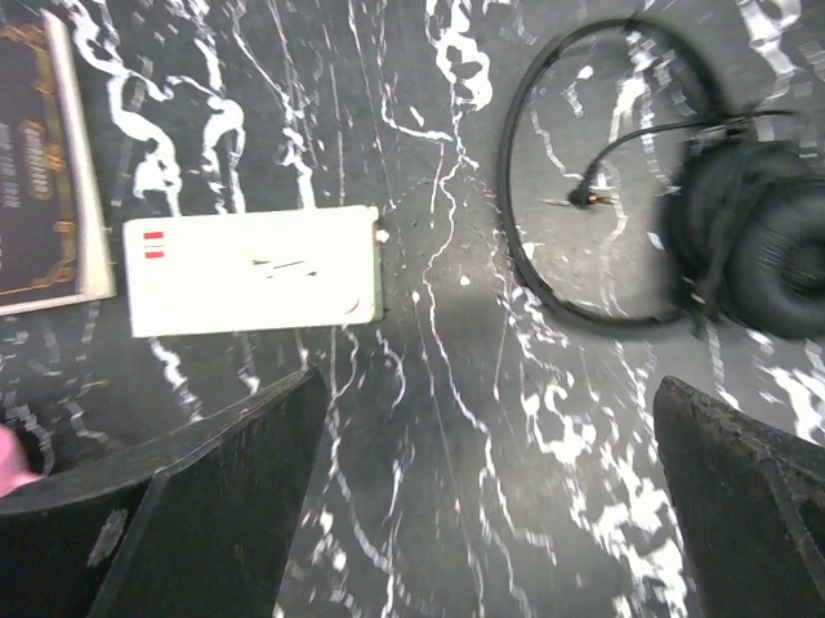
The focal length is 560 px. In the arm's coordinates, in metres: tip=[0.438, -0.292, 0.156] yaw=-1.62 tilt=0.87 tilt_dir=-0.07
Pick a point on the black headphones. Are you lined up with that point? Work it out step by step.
Black headphones: at (781, 251)
Spot straight below the gripper: (482, 346)
Offset right in the picture ≈ 0.122 m
Offset up in the picture ≈ 0.042 m
Picture right, in the arm's axes = (cos(yaw), sin(yaw)) = (cos(-1.62), sin(-1.62)) = (-0.049, -0.999)
Picture up, in the arm's axes = (-sin(yaw), cos(yaw)) = (0.999, -0.049)
Move = offset right × picture right + offset up × picture up = 0.122 × (-0.049, -0.999) + 0.042 × (0.999, -0.049) = (0.036, -0.124) m
Target = tip + move = (0.438, -0.292) + (0.036, -0.124) = (0.474, -0.416) m
Length of the move = √(0.036² + (-0.124)²) = 0.129 m
Lined up (within 0.02 m)? 0.129 ≥ 0.02, so no
